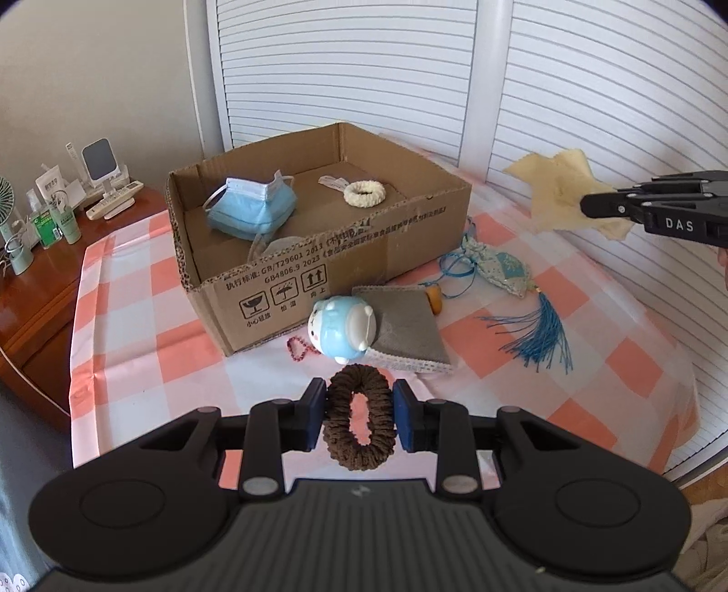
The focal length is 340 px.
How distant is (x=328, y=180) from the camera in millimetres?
409

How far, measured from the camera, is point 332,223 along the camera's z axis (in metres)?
0.34

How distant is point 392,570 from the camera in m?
0.04

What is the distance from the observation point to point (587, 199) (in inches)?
8.09

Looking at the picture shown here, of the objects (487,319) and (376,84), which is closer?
(487,319)

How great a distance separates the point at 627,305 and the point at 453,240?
21.0 centimetres

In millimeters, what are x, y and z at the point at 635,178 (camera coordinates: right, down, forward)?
(374, -171, 324)

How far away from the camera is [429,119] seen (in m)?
0.51

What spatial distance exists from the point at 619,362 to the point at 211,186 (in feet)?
1.59

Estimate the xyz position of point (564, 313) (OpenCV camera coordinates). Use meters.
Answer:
(0.191, 0.009, 0.276)

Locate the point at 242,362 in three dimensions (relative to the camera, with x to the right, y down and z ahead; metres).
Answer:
(-0.091, 0.044, 0.248)

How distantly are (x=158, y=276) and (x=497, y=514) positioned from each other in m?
0.36

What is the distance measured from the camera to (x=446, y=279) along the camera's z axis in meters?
0.31

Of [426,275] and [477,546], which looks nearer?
[477,546]

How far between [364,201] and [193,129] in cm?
79.0

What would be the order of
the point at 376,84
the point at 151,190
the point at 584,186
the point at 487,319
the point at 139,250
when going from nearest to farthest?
the point at 584,186 < the point at 487,319 < the point at 139,250 < the point at 376,84 < the point at 151,190

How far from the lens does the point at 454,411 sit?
0.09 m

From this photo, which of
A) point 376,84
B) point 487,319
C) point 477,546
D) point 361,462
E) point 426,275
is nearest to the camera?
point 477,546

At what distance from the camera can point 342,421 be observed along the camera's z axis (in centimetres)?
12.8

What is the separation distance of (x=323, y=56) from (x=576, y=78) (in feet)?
1.55

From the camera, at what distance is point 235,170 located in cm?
38.6

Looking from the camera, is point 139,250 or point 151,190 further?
point 151,190

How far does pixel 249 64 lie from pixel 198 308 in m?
0.77
